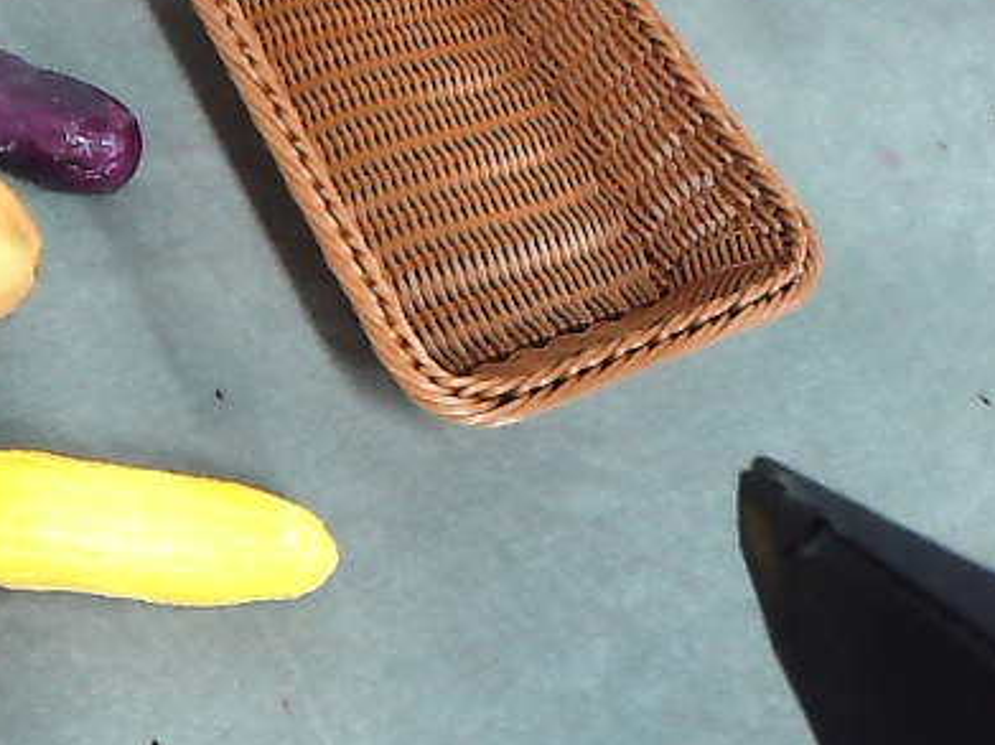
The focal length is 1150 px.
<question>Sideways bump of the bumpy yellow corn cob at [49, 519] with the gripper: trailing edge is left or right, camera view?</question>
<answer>right</answer>
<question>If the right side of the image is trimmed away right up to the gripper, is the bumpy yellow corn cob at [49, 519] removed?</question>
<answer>no</answer>
